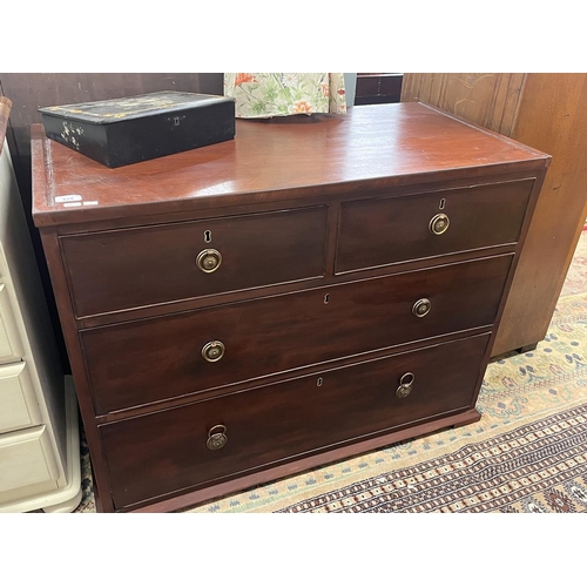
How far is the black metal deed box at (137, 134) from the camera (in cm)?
104.9
